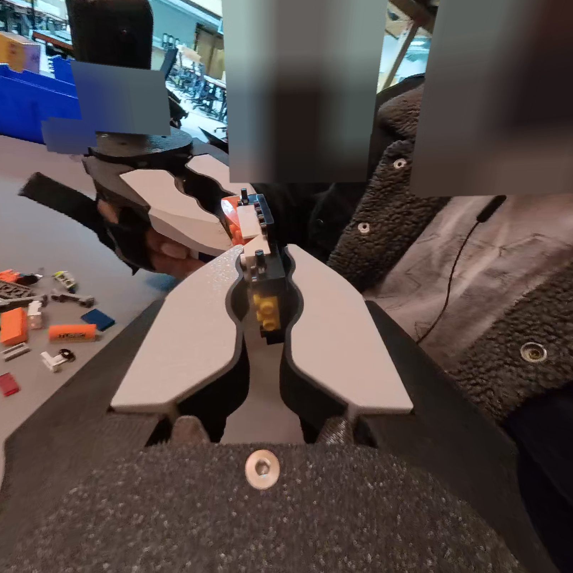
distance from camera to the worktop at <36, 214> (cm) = 35.0
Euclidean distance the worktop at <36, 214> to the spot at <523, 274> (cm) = 51.6
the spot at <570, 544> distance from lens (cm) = 18.3
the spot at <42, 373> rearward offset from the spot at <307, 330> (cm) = 12.5
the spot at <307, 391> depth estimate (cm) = 7.0
